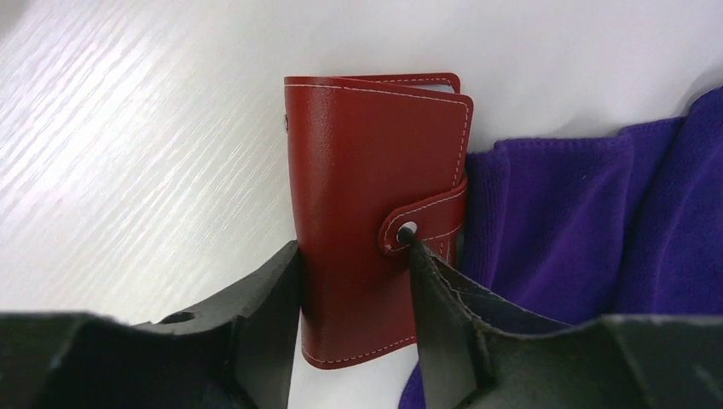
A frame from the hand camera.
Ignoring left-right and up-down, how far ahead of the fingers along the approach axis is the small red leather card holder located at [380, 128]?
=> 0.5 inches
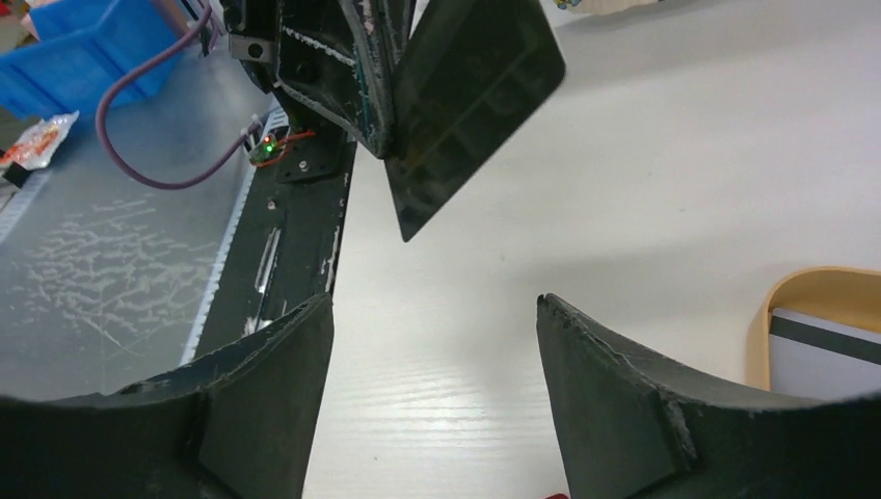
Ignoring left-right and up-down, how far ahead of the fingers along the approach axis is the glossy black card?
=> 0.7 inches
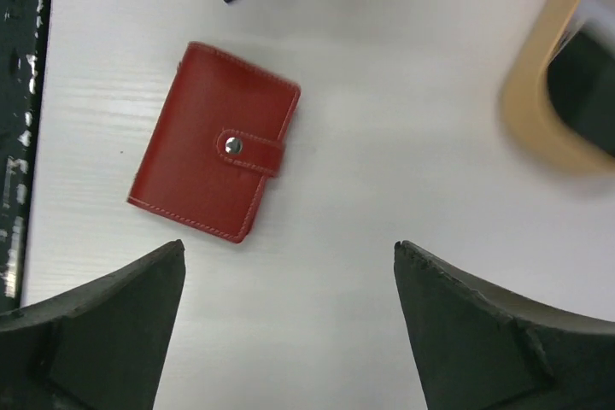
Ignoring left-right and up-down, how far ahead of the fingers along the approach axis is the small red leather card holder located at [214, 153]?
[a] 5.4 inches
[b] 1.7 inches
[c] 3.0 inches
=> [c] 3.0 inches
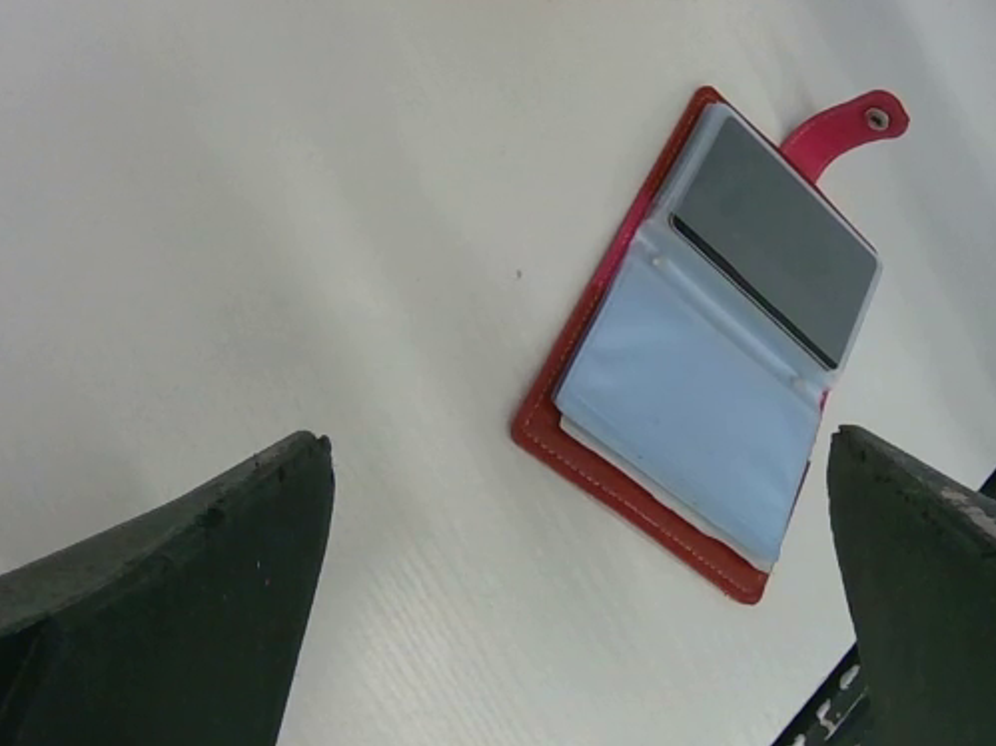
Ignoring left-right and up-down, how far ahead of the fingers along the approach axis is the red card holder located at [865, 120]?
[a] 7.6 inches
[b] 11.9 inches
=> [a] 7.6 inches
